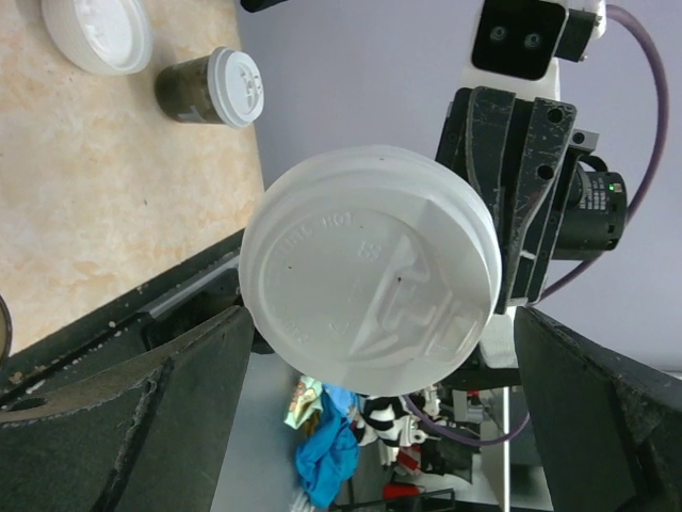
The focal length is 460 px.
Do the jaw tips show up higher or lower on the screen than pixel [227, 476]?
Higher.
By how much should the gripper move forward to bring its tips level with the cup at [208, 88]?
About 38.2 cm.
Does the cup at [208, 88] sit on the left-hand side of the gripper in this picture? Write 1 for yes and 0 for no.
1
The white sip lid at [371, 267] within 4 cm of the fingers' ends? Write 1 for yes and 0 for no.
1
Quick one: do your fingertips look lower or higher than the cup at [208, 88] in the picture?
Lower.
